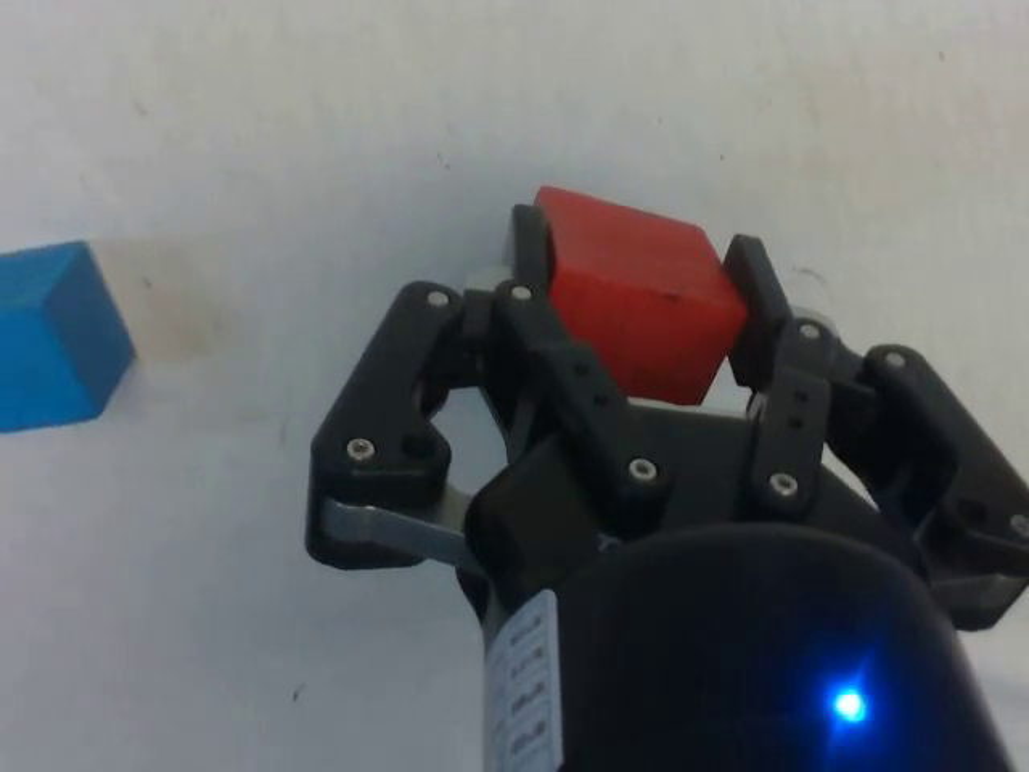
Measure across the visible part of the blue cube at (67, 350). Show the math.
Real size ≈ 6.7 cm
Opposite edges: (67, 243), (67, 423)
Size in the image = 423 - 243 = 180 px
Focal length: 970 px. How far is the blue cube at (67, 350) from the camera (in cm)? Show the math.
Depth = focal length * real size / size in the image = 970 * 6.7 / 180 = 36.1 cm
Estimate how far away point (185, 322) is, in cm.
39.1
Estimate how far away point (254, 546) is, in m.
0.461
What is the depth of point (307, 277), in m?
0.381
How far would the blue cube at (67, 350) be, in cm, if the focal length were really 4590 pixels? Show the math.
Depth = focal length * real size / size in the image = 4590 * 6.7 / 180 = 170.8 cm
